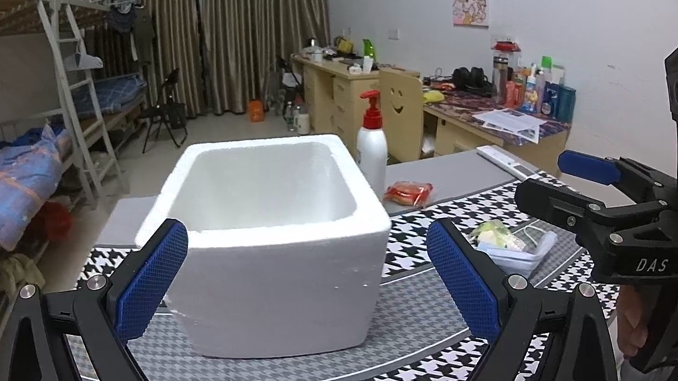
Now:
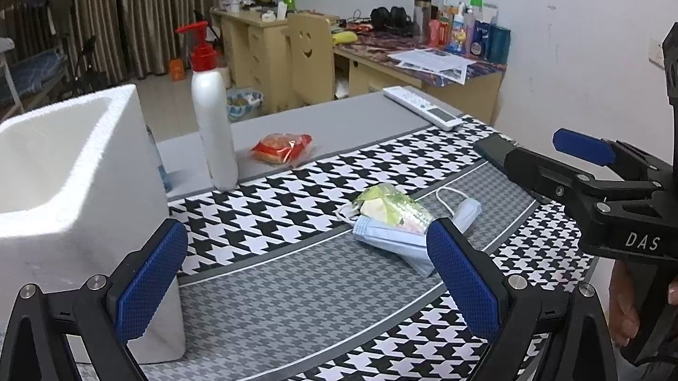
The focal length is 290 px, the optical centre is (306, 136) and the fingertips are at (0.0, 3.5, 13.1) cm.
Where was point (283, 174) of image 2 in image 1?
[414, 213]
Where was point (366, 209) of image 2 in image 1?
[482, 238]
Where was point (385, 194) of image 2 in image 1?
[494, 227]
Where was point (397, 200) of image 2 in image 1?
[503, 231]
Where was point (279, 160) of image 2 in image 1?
[411, 202]
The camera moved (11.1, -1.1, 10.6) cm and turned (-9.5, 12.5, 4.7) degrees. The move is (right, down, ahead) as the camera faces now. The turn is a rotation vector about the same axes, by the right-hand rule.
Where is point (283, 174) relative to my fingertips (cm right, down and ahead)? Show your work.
In image 1: (414, 213)
Lens distortion: too large to triangulate
Estimated depth ≈ 37.6 cm
Right of the camera = (x - centre x) * depth / focal length = (283 - 306) * 37.6 / 290 = -3.0 cm
Down from the camera = (y - centre y) * depth / focal length = (174 - 136) * 37.6 / 290 = 4.9 cm
From the fingertips = (right, down, depth) - fingertips = (-3.0, 4.9, 37.6) - (0.0, 3.5, 13.1) = (-3.0, 1.4, 24.5) cm
Between the fingers? no
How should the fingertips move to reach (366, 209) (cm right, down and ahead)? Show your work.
In image 1: (482, 238)
Lens distortion: too large to triangulate
Estimated depth ≈ 28.5 cm
Right of the camera ≈ 6.1 cm
Down from the camera ≈ 7.5 cm
From the fingertips = (right, down, depth) - fingertips = (6.1, 7.5, 28.5) - (0.0, 3.5, 13.1) = (6.1, 4.0, 15.4) cm
Between the fingers? no
